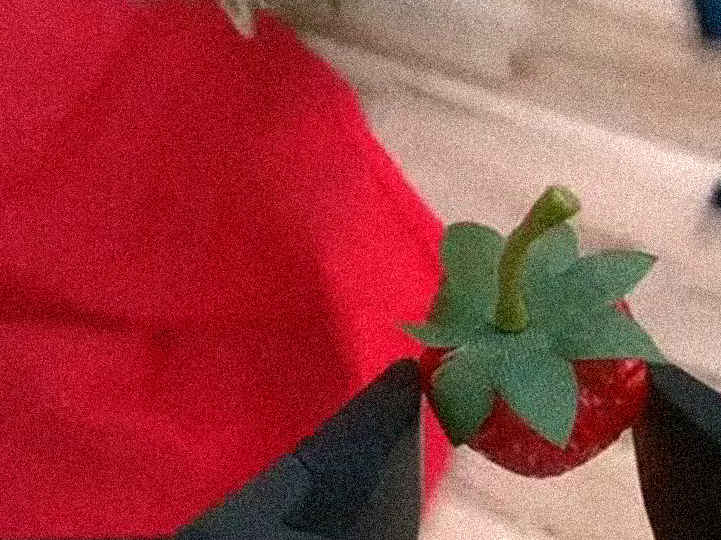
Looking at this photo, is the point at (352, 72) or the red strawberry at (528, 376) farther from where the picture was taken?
The point at (352, 72).

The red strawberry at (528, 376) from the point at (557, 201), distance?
0.027 m.

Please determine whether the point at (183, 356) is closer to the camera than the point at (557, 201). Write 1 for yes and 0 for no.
0

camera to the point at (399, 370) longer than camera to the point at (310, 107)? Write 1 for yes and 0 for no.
0

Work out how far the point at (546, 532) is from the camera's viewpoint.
0.315 m.

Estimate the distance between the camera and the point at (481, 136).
0.329 m.

